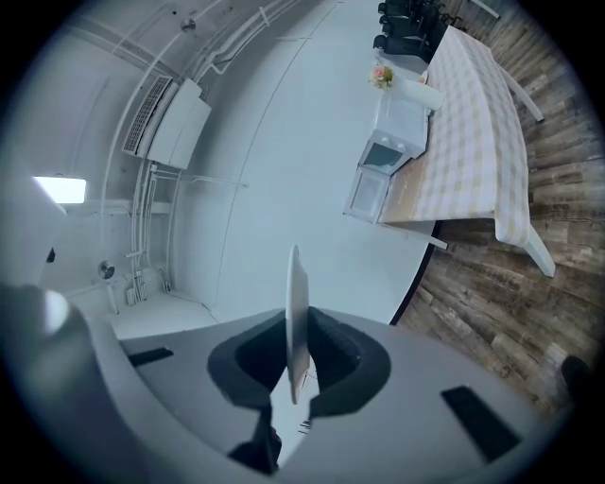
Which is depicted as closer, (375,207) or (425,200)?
(425,200)

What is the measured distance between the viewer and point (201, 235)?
1.590 m

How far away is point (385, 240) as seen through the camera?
3.921ft

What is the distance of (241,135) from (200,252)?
1.526 metres

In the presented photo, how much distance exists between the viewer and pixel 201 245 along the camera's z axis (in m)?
1.605

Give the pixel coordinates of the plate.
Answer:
[295,303]

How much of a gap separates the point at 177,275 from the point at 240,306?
1212 mm

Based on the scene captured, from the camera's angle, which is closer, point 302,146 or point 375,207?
point 375,207

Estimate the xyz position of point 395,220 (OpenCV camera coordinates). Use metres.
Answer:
(0.478, -0.093, 0.646)

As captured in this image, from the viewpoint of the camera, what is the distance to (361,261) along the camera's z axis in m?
1.257

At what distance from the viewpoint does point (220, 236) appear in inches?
60.59

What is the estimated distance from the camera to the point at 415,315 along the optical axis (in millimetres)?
1028

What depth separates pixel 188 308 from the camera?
5.068 feet

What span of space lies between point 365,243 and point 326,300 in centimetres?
67.6

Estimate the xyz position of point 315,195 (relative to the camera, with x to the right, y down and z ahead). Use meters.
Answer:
(0.127, -0.405, 1.283)

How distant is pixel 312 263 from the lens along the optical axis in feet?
4.432

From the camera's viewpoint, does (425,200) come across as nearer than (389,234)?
Yes

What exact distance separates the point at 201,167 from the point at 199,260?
1.213m
